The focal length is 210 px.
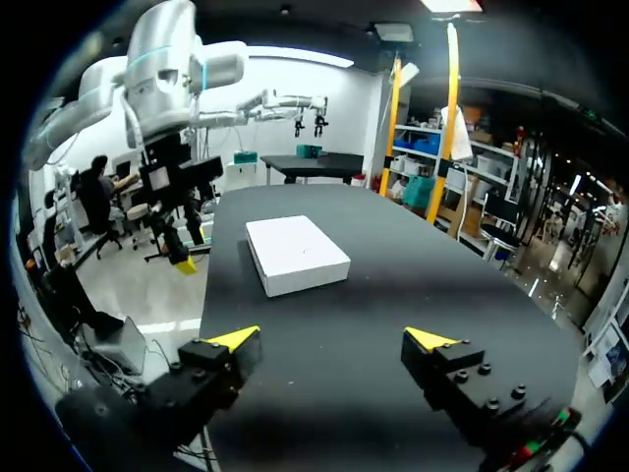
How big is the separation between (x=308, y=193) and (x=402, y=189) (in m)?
2.854

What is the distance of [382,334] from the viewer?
0.854 feet

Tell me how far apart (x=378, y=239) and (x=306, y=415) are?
43.4 centimetres

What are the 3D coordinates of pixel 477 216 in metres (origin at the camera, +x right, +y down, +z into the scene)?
(1.953, -0.468, 2.174)

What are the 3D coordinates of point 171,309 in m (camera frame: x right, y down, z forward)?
(-1.057, 0.382, 1.049)

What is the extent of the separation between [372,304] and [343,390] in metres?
0.153

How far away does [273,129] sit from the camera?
265.8cm

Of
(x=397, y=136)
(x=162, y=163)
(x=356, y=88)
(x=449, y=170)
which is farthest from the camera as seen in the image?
(x=397, y=136)

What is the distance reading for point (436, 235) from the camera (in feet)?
1.980

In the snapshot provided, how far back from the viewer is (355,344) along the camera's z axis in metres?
0.245

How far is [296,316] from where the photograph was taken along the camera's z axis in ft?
0.911

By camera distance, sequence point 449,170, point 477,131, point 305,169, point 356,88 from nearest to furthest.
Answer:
point 305,169 < point 477,131 < point 449,170 < point 356,88

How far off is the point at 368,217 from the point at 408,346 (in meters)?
0.584

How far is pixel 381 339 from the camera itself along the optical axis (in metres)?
0.254

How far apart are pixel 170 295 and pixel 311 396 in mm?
1496

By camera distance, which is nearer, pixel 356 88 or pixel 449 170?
pixel 449 170

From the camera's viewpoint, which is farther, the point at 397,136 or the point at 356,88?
the point at 397,136

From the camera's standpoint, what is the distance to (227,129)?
7.691 ft

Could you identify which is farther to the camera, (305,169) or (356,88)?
(356,88)

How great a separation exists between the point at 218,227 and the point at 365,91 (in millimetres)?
3901

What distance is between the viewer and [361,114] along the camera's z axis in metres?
3.143

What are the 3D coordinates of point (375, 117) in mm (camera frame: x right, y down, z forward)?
(856, -2447, 3094)

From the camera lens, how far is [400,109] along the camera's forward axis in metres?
2.952
